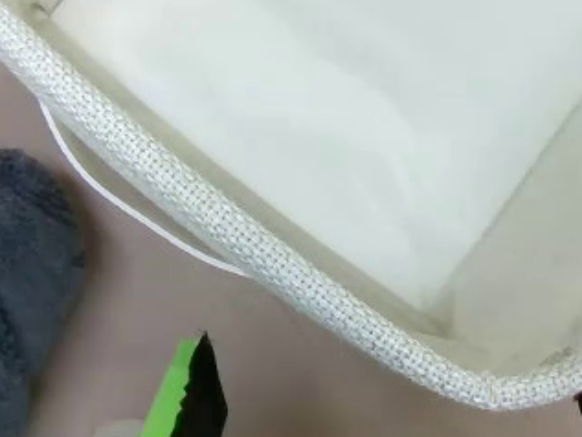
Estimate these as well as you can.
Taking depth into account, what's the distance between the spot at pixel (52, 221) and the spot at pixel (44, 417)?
about 3.6 inches

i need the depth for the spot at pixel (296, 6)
about 10.2 inches

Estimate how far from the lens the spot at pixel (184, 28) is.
about 10.2 inches

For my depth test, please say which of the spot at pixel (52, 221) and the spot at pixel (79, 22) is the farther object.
the spot at pixel (79, 22)

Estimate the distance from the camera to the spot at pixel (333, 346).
about 9.9 inches

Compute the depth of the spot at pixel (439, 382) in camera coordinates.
about 4.5 inches

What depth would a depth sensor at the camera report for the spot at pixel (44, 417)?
about 9.9 inches

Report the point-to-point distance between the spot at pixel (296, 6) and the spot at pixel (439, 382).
about 7.3 inches

